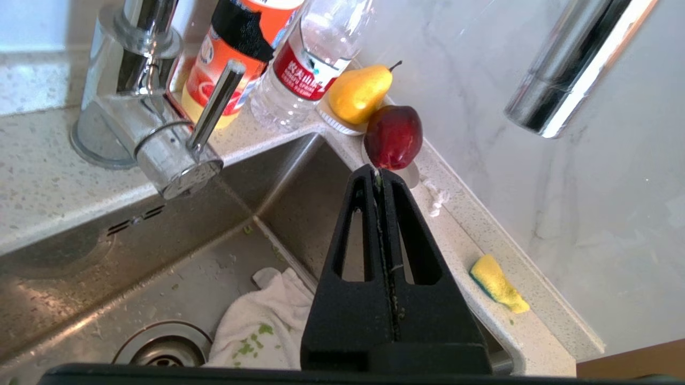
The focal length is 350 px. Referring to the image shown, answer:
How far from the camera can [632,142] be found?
40.9cm

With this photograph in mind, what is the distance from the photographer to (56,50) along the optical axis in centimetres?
24.1

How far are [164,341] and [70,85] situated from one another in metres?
0.298

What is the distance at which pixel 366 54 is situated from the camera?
52.3 cm

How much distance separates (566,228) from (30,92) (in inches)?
23.50

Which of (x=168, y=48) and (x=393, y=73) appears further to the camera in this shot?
(x=393, y=73)

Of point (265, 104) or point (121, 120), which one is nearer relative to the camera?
point (121, 120)

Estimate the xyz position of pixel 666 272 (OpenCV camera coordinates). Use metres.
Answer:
(0.421, 0.106, 0.445)

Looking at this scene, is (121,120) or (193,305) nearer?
(121,120)

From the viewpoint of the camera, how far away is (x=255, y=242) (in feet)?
1.802

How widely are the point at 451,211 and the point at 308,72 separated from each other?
32.3cm

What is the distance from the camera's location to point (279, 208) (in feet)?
1.811

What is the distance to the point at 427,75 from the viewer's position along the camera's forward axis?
0.492 meters

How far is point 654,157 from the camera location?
0.405m

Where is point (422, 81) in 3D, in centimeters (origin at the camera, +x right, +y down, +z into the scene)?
(11.4, -15.9, 49.9)

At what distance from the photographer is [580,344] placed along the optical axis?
0.516 meters

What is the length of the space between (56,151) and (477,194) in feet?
1.629
